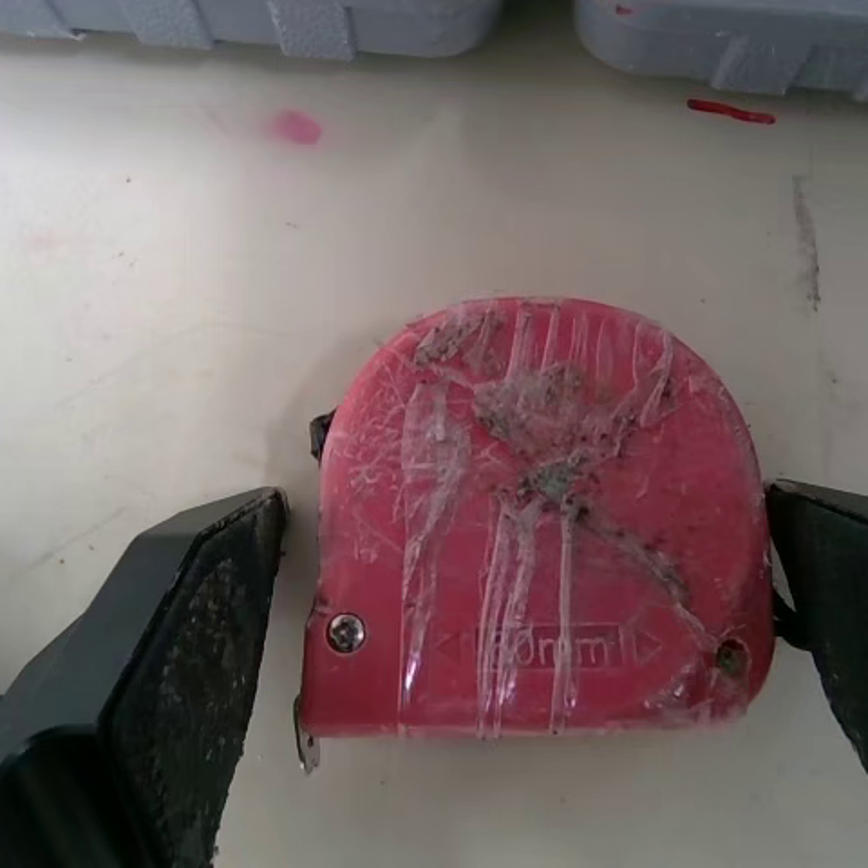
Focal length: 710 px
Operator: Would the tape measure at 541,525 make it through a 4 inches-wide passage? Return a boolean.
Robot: true
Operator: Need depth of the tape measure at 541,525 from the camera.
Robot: Approximately 8.4 centimeters.
